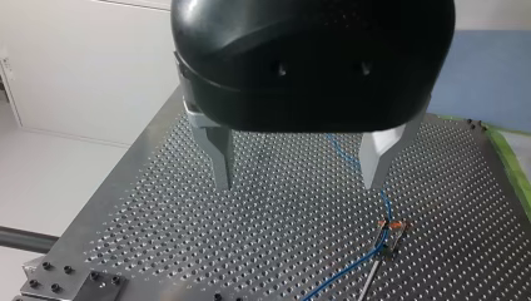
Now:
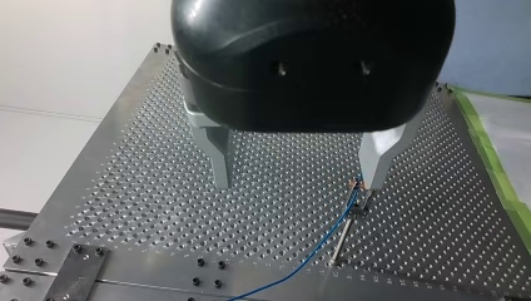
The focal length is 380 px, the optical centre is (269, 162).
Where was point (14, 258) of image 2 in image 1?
[31, 283]
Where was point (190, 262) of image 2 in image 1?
[207, 297]
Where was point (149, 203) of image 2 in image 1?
[169, 232]
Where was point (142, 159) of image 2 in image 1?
[165, 187]
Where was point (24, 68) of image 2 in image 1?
[62, 95]
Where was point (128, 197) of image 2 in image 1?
[149, 225]
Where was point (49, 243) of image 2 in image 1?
[67, 269]
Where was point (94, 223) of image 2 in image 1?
[113, 250]
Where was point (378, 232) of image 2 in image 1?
[408, 275]
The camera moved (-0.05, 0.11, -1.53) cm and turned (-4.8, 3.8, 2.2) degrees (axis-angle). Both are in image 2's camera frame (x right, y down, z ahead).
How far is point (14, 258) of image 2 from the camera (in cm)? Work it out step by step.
Match in image 1: (31, 283)
Lens distortion: small
Corrected for the turn = (31, 283) rotated by (4.8, -3.8, -2.2) degrees = (5, 263)
Disparity in x = 5 - 14 = -9 px, too small to triangulate
Estimated depth ≈ 51.3 cm
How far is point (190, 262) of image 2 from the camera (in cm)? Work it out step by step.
Match in image 1: (207, 297)
Lens distortion: small
Corrected for the turn = (207, 297) rotated by (4.8, -3.8, -2.2) degrees = (187, 266)
Disparity in y = 266 - 262 = 4 px, too small to triangulate
Estimated depth ≈ 54.4 cm
